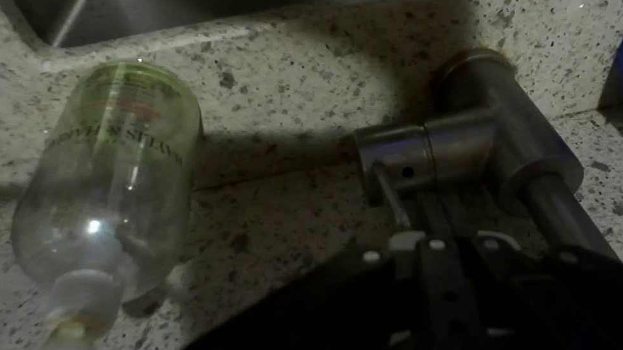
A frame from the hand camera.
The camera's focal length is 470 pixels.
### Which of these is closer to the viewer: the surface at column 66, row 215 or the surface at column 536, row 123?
Closer: the surface at column 66, row 215

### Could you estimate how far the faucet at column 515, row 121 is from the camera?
Approximately 25.7 centimetres.

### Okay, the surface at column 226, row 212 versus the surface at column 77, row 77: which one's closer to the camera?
It's the surface at column 77, row 77.

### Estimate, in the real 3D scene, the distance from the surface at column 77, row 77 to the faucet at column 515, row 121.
About 25.5 centimetres.

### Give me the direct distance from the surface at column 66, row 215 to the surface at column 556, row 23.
I'd say 30.3 centimetres.

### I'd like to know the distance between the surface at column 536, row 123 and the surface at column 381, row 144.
About 8.7 centimetres apart.

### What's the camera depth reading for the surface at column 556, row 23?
29.6 centimetres or so.

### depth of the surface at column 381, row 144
Roughly 26.4 centimetres.

